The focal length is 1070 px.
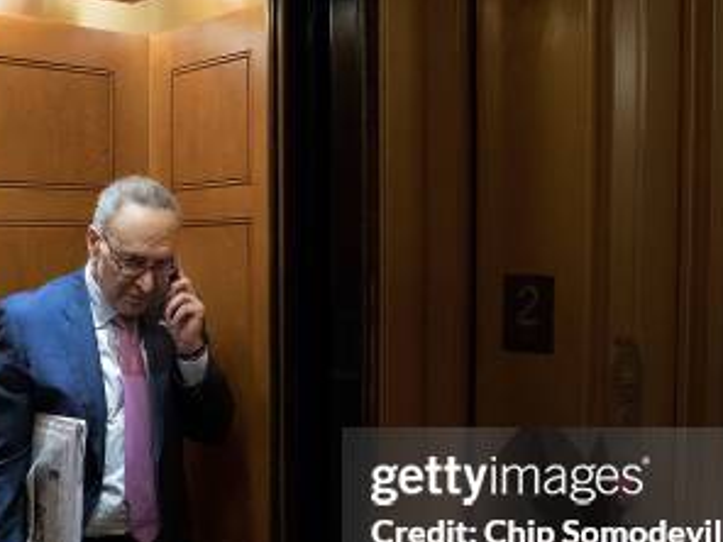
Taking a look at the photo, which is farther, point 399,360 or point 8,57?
point 8,57

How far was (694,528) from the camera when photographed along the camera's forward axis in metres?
1.80

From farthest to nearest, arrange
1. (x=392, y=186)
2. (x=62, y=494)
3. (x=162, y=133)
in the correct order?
(x=162, y=133) > (x=62, y=494) > (x=392, y=186)

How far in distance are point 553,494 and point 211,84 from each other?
1114 millimetres

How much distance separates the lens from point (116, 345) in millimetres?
2043

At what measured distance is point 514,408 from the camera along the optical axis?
5.18ft

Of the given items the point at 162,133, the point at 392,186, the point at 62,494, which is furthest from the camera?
the point at 162,133

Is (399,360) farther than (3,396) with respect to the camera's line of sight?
No

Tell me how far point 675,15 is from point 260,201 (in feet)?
2.64

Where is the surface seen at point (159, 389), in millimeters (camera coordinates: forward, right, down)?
(2041, -391, 230)

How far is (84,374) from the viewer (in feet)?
6.40

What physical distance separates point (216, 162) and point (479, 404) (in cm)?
87

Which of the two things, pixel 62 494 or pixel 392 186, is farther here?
pixel 62 494

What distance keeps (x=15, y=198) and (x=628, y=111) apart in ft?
4.08

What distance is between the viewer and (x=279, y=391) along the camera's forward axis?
1575 millimetres

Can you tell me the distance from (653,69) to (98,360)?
3.53ft

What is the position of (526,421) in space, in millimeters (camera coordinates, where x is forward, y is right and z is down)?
(1568, 233, 216)

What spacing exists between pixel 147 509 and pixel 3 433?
1.06 ft

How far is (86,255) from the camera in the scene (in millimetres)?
2329

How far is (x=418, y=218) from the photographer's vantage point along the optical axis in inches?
60.0

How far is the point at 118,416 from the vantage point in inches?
79.5

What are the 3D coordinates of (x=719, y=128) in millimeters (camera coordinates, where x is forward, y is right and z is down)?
(1794, 554, -221)

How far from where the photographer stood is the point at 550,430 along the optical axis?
1553mm
